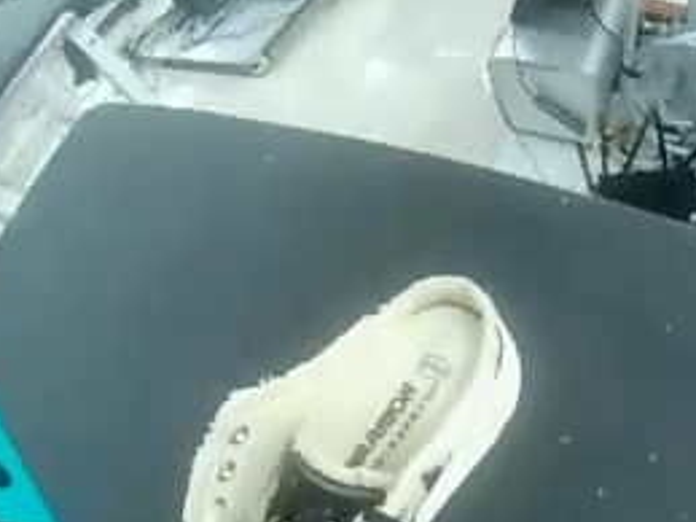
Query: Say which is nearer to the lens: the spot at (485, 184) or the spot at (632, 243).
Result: the spot at (632, 243)
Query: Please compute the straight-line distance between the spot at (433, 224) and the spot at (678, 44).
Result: approximately 74.0 centimetres
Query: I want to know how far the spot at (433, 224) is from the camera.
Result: approximately 35.7 centimetres
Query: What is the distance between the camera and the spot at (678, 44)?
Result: approximately 78.5 centimetres
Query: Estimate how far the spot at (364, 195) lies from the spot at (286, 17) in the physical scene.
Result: approximately 161.9 centimetres
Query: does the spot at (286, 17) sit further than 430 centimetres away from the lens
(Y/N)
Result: N
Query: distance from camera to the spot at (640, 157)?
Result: approximately 98.0 centimetres
